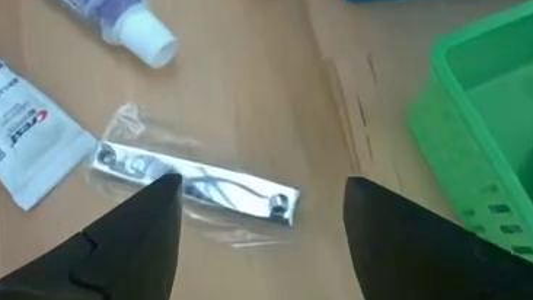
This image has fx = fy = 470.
To get my fingers lined up with the tube at (x=29, y=140), which way and how far do I move sideways (centimetres)? No need to be exact. Don't use digits.
Left by nine centimetres.
What is the forward (approach-axis) distance from the jaw tips to the tube at (x=29, y=140) (centimetres)? No need to be exact. Don't use digits.
Seven centimetres.
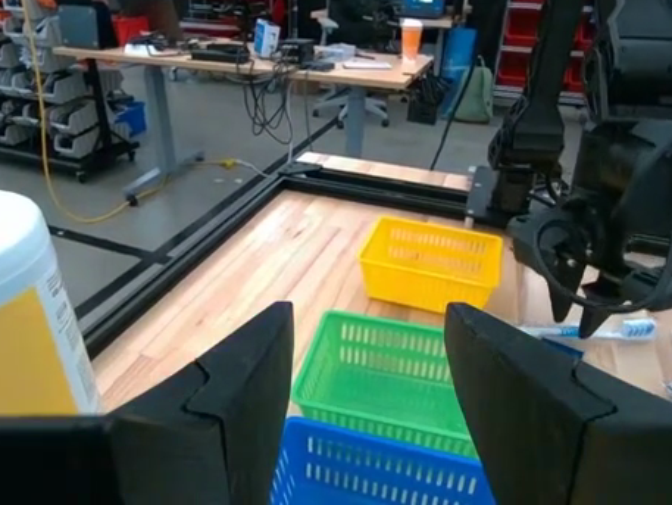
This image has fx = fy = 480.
What is the forward (approach-axis) distance from the jaw tips to the green tray at (x=372, y=387) (centimetres)? No need to be exact. Don't use digits.
Twenty-seven centimetres.
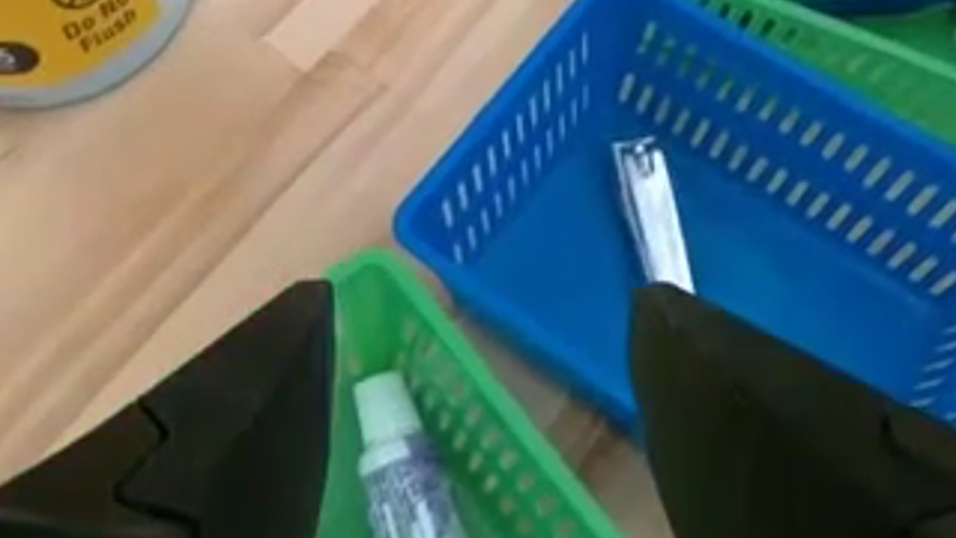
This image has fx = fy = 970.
What is the forward (approach-axis) distance from the jaw tips to the white cap at (x=386, y=413) (centimetres)? No need to be exact. Don't use digits.
Thirteen centimetres.
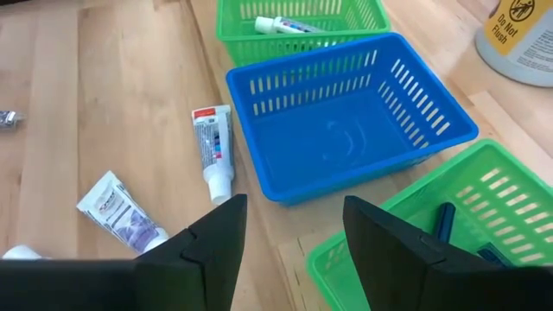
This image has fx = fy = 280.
What is the forward (approach-axis) distance from the jaw tips to the tube at (x=212, y=120) (centimetres)? No need to be exact. Don't use digits.
Sixteen centimetres.
